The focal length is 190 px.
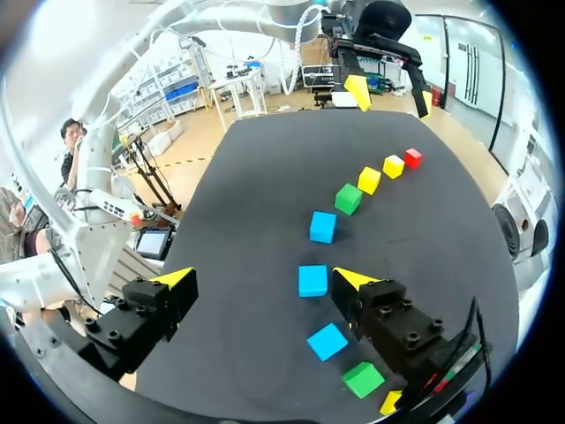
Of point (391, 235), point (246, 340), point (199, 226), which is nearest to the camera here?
point (246, 340)

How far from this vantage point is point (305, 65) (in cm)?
285.8

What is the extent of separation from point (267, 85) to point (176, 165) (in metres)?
2.715

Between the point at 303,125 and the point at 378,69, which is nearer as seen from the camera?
the point at 303,125

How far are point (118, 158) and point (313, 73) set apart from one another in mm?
4059

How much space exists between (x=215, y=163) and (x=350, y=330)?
16.69 inches

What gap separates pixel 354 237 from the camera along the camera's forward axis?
0.240 metres

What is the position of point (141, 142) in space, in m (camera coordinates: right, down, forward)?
(-1.022, -0.498, 1.173)

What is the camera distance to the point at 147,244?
0.827m

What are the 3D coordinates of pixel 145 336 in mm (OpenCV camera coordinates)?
(-46, 49, 44)

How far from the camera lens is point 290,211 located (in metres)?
0.292

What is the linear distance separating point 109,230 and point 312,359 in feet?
1.713

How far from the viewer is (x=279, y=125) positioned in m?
0.509

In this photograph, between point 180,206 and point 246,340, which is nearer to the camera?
point 246,340

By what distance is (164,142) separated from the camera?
248.9 cm

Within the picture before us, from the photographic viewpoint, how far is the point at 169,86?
3.376 m

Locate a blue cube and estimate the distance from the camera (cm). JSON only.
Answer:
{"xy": [313, 281], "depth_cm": 18.4}

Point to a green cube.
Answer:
(362, 379)

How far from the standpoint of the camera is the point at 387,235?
23.0cm
